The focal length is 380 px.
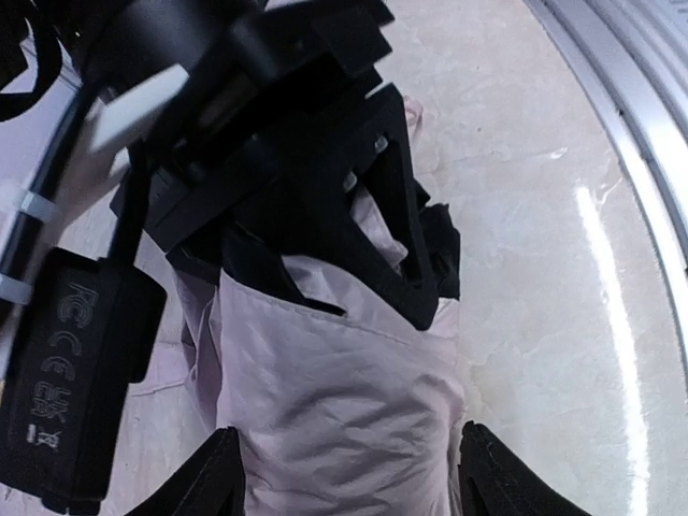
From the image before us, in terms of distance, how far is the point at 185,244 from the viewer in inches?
4.33

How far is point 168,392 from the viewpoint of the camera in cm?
20.8

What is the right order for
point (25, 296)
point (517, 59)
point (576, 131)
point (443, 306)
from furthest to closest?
1. point (517, 59)
2. point (576, 131)
3. point (443, 306)
4. point (25, 296)

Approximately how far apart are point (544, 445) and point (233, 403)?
111mm

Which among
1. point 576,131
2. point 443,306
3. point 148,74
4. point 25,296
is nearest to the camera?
point 25,296

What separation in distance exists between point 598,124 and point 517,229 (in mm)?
73

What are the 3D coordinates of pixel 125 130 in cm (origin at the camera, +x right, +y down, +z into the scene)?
(-4.4, -2.6, 6.5)

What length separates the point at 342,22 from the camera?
0.245ft

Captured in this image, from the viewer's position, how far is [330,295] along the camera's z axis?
0.299 ft

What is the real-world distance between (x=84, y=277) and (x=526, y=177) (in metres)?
0.170

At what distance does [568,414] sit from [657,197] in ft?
0.331

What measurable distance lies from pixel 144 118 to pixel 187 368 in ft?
0.575

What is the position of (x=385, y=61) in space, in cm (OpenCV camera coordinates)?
(2.7, -13.1, 23.0)

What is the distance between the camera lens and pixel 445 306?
5.24 inches

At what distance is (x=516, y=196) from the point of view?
0.158 metres

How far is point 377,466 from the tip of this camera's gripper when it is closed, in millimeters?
9

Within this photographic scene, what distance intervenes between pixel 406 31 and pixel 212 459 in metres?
0.271

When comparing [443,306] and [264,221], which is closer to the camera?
[264,221]

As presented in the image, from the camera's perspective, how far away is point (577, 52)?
6.58 inches

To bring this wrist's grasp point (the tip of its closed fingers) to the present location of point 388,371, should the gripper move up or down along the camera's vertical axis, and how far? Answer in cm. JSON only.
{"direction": "up", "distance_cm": 2.2}

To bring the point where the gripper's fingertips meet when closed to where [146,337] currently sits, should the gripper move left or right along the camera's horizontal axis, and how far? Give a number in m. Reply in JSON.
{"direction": "left", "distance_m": 0.040}

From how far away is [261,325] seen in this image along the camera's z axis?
3.50 inches

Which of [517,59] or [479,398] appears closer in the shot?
[479,398]

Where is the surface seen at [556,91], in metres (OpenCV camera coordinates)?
(0.111, -0.088, 0.166)

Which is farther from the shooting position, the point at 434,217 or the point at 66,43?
the point at 434,217

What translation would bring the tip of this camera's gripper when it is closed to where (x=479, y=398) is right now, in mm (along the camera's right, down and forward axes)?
(51, 4, 41)

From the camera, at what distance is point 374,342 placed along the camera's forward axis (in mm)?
93
